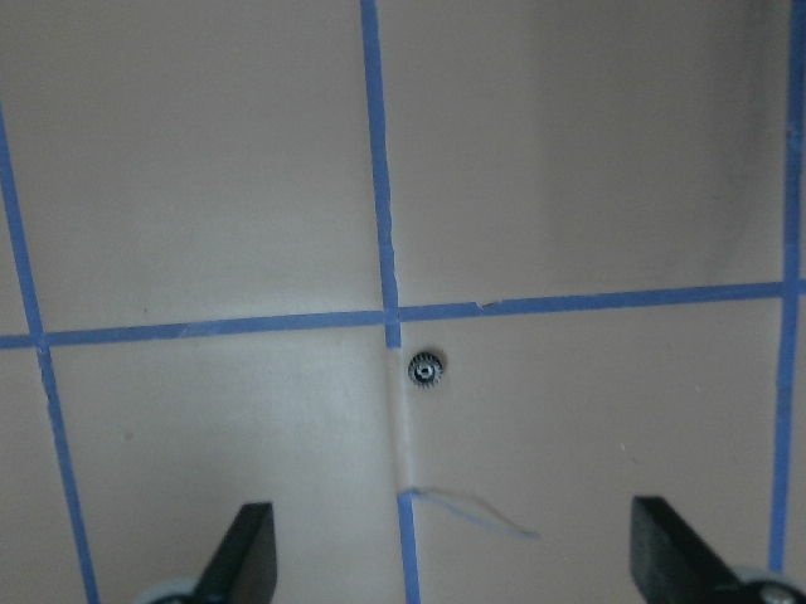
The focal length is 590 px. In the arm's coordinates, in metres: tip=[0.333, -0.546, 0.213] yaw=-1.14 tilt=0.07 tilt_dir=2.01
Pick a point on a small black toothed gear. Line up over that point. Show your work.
Small black toothed gear: at (426, 370)
Going straight down, the gripper lands at: (449, 352)
Offset right in the picture ≈ -0.016 m
Offset up in the picture ≈ -0.010 m
Picture right, in the arm's axes = (cos(yaw), sin(yaw)) = (cos(-1.14), sin(-1.14)) = (0.418, -0.909)
Picture up, in the arm's axes = (-sin(yaw), cos(yaw)) = (0.909, 0.418)
Move = offset right × picture right + offset up × picture up = -0.016 × (0.418, -0.909) + (-0.010) × (0.909, 0.418) = (-0.016, 0.010) m
New position = tip + move = (0.333, -0.546) + (-0.016, 0.010) = (0.317, -0.536) m
Length of the move = √((-0.016)² + 0.010²) = 0.019 m
Lined up to begin with (within 0.02 m)? 0.019 < 0.02, so yes
